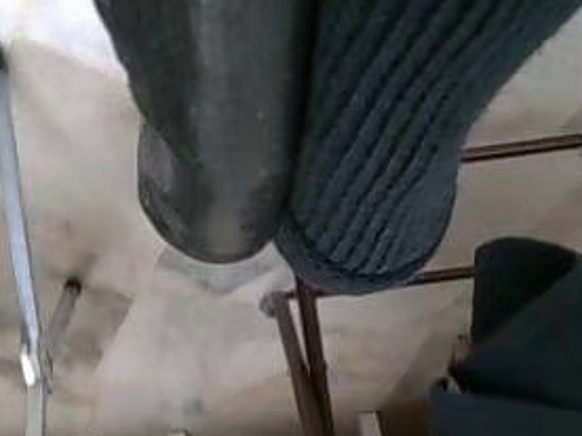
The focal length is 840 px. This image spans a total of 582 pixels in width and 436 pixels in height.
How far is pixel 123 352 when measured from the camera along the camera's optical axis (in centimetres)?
148.7

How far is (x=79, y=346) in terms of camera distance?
1.460 metres

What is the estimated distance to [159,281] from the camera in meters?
1.348

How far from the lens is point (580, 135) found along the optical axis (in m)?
1.091

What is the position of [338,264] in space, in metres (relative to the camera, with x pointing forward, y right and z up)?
(0.096, 0.005, -0.005)

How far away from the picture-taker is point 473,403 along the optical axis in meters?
0.372

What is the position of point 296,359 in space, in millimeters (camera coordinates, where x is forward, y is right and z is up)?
(995, 7, -168)

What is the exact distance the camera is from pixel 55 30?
0.985m

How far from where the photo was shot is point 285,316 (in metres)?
1.113

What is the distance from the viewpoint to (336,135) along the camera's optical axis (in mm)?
75

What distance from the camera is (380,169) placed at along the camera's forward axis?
76 mm
